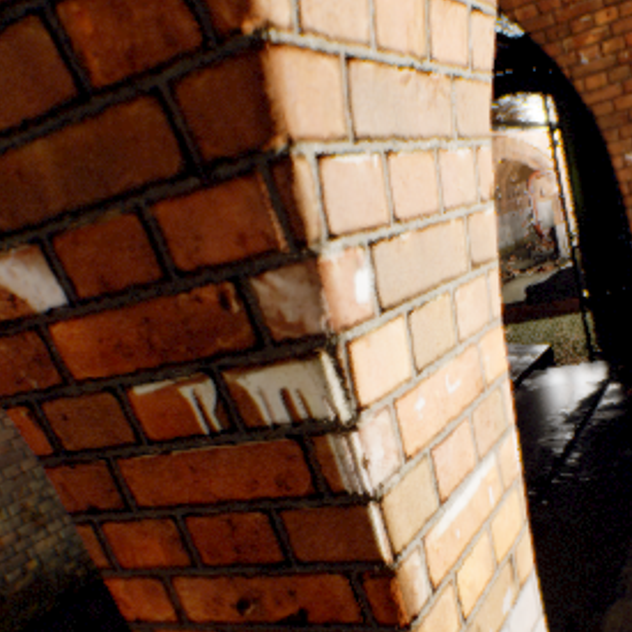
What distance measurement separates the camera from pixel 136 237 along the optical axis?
854 millimetres

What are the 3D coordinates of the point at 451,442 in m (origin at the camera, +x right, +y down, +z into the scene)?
(0.19, 0.18, 1.00)

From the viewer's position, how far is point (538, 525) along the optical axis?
242 inches

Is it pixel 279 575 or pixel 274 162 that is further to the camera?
pixel 279 575

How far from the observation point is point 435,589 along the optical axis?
91 centimetres

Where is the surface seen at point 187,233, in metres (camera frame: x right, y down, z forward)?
(-0.13, -0.08, 0.82)

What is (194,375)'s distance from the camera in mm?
886

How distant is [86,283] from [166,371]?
131 mm

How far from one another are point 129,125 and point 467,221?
51 centimetres

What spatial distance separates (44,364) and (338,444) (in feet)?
1.36

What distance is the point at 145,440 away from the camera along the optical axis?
0.97 metres

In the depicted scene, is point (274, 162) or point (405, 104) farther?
point (405, 104)

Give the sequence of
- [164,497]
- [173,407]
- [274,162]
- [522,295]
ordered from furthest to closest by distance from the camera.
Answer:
[522,295] > [164,497] > [173,407] > [274,162]

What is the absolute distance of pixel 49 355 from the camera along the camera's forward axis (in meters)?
0.99

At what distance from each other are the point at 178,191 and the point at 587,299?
14.4m

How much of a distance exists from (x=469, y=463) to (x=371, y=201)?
16.8 inches

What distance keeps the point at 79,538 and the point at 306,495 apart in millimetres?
6099

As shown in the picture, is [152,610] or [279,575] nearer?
[279,575]

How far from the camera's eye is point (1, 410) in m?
6.10

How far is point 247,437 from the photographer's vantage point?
2.89 feet

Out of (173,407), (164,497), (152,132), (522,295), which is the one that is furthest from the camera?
(522,295)

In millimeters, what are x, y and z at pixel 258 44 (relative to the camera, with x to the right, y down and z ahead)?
(-43, -227, 704)

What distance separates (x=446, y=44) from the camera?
3.44ft
